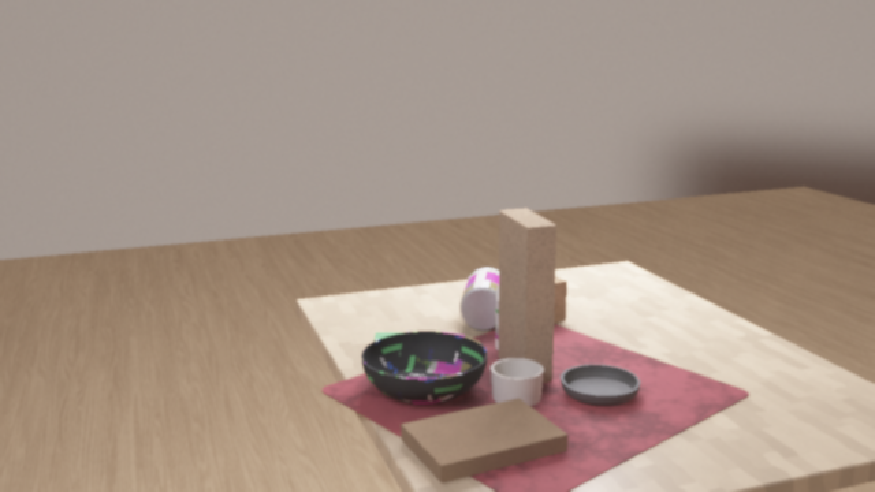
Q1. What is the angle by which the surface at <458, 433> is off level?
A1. About 0 deg

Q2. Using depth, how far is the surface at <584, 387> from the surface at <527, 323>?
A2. About 12 cm

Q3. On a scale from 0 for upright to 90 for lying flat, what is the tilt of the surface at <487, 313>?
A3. About 0 deg

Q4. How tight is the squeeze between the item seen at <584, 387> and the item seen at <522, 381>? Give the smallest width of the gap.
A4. About 3 cm

